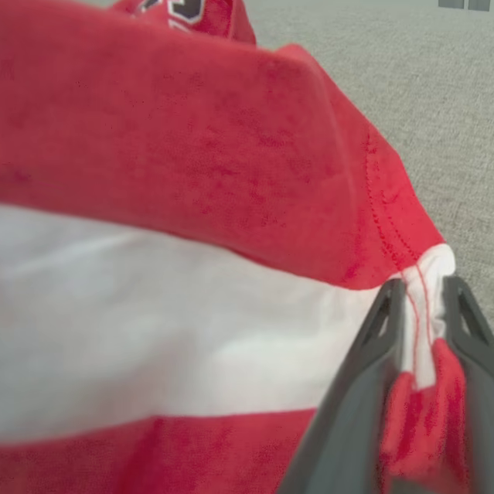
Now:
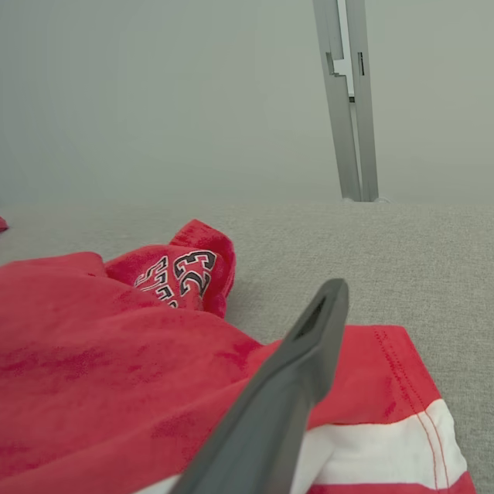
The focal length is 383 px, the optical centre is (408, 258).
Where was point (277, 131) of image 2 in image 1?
out of view
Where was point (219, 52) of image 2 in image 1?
out of view
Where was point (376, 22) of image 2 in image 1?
out of view
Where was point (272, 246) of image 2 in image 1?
[349, 52]
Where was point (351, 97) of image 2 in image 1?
out of view
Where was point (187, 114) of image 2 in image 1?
out of view
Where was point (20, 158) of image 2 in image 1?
out of view
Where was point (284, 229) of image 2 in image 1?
[367, 29]
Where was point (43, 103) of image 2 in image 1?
out of view
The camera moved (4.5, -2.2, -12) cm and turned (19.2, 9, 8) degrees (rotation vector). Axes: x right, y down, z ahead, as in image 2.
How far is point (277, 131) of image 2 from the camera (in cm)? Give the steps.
Match in image 1: out of view, so can't triangulate
Depth ≈ 71.9 cm
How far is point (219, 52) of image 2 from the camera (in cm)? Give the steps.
Match in image 1: out of view, so can't triangulate
Depth ≈ 65.5 cm
